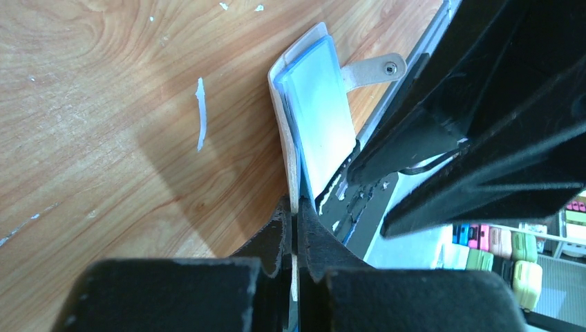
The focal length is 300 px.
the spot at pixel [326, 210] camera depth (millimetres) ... 254
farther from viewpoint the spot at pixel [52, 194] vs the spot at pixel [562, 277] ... spot at pixel [562, 277]
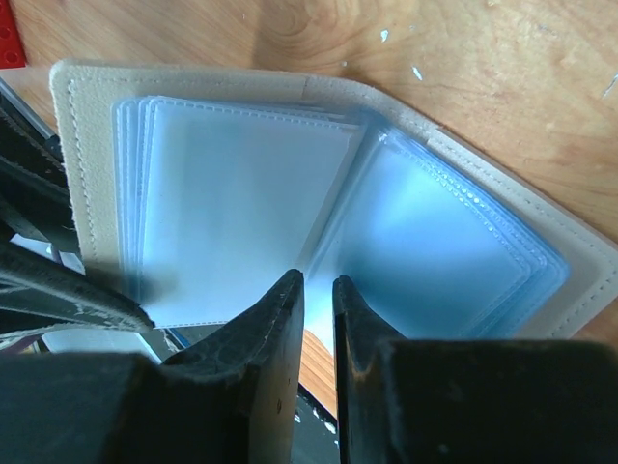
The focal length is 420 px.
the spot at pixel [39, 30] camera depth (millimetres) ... 284
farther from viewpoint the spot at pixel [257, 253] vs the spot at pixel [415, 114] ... spot at pixel [257, 253]
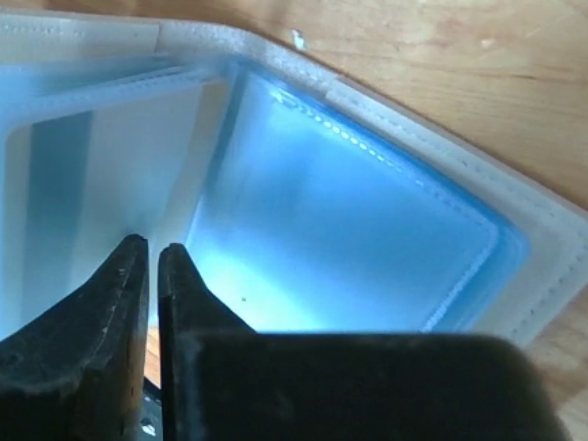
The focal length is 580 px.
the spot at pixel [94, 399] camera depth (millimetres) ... 68
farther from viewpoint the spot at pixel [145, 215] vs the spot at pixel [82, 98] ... spot at pixel [145, 215]
